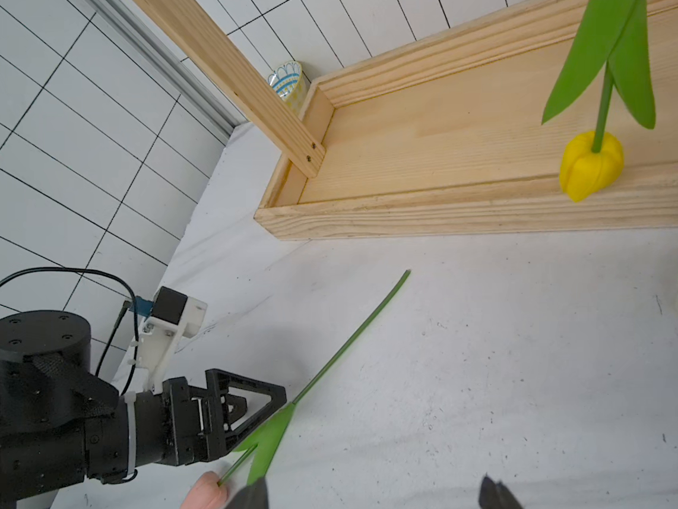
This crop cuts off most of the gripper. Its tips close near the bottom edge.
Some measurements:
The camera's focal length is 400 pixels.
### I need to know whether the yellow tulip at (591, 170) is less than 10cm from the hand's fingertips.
no

